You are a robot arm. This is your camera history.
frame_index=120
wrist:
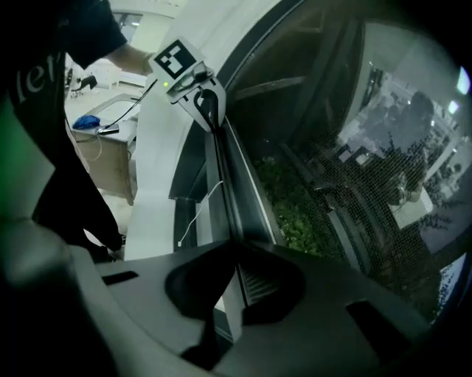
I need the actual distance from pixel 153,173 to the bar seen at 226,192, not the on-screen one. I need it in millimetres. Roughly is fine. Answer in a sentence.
Measured in 3D, the distance from pixel 153,173 to the bar seen at 226,192 is 668 millimeters.
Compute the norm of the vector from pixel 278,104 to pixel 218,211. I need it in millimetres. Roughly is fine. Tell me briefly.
The Euclidean distance from pixel 278,104 to pixel 218,211 measures 451 millimeters.
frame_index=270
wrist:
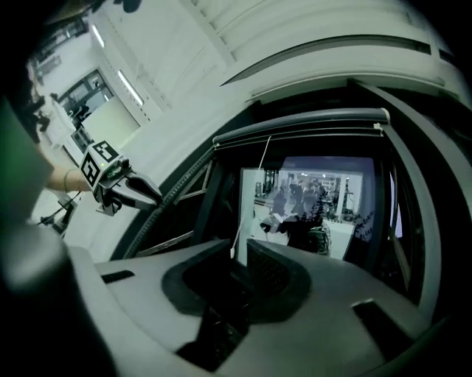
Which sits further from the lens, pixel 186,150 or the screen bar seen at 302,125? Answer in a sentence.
When the screen bar seen at 302,125 and pixel 186,150 are compared by camera distance, the farther is pixel 186,150.
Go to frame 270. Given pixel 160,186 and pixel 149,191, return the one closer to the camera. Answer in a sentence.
Of pixel 160,186 and pixel 149,191, nearest the camera position is pixel 149,191.
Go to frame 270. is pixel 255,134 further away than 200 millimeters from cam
Yep
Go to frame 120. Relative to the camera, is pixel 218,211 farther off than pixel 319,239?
Nope
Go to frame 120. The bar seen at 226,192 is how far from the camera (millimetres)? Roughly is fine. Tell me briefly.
The depth of the bar seen at 226,192 is 154 millimeters.
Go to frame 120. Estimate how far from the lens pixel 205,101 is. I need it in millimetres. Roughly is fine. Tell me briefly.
The image puts pixel 205,101 at a depth of 346 millimeters.
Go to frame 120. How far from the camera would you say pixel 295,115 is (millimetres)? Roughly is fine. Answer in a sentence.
From where the picture was taken, pixel 295,115 is about 400 millimeters away.
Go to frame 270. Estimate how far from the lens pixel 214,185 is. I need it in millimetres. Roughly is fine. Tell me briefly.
The distance from the camera to pixel 214,185 is 585 millimeters.
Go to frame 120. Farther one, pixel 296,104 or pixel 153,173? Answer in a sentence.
Of pixel 296,104 and pixel 153,173, the one farther from the camera is pixel 153,173.
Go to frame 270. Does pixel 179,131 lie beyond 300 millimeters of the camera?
Yep
